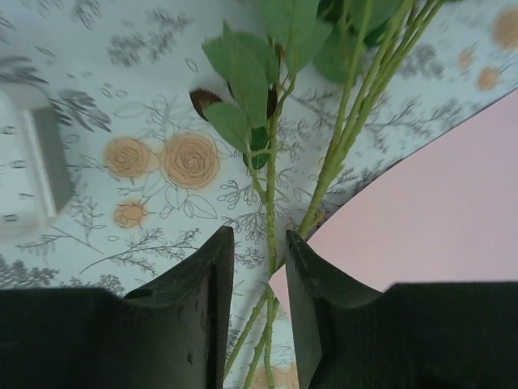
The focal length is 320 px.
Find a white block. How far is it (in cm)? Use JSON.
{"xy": [32, 162], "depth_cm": 16.3}
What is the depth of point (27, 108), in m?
0.161
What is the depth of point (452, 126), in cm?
25.0
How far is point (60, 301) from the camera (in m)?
0.033
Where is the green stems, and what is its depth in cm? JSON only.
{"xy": [271, 203], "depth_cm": 22.1}
